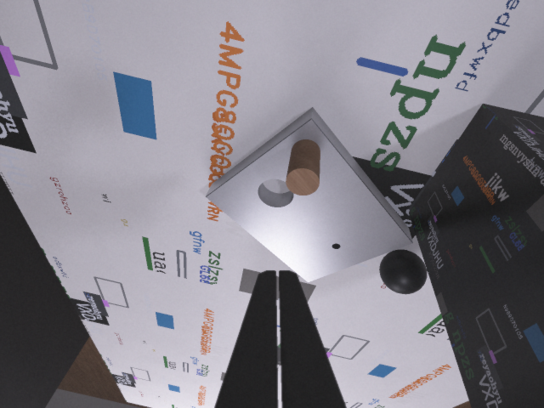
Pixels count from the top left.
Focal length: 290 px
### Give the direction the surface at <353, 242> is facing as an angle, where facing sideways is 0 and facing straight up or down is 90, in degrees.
90 degrees

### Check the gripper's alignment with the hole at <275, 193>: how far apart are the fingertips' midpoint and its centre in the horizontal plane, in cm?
6.4 centimeters

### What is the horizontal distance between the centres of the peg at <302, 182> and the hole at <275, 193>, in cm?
4.4 centimeters

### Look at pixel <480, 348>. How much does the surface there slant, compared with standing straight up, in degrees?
0 degrees

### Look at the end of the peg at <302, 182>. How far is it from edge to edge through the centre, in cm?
2.0 centimeters

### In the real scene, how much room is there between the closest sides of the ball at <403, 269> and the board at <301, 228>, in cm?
0.8 centimeters

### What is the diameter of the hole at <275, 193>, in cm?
2.9 centimeters

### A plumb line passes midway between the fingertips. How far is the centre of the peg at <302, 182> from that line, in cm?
2.3 centimeters

